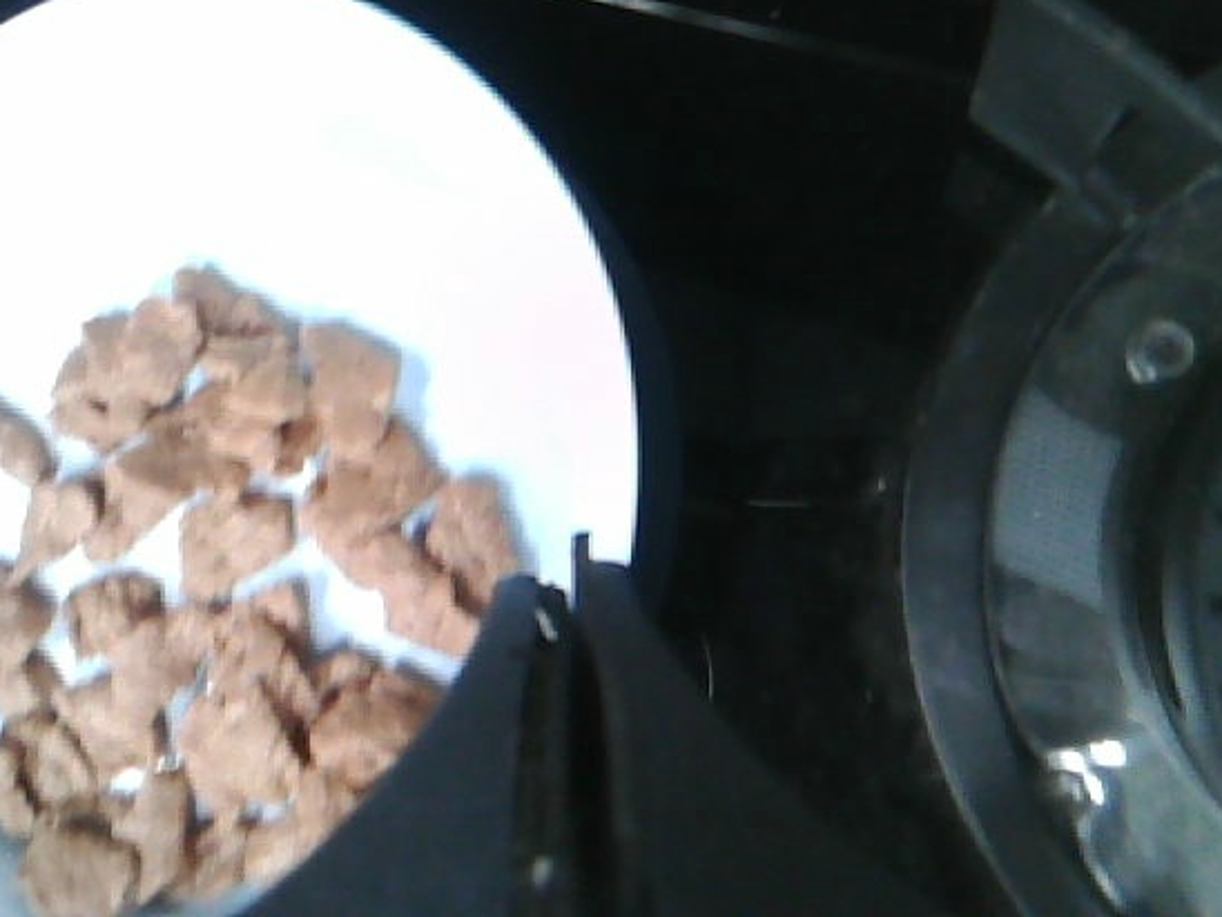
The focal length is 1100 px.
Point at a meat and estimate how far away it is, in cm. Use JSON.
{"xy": [197, 516], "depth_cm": 21.0}
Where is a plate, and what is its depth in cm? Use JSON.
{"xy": [286, 157], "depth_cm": 21.5}
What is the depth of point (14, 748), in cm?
21.3
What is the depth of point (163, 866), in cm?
19.7
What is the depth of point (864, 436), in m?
0.187
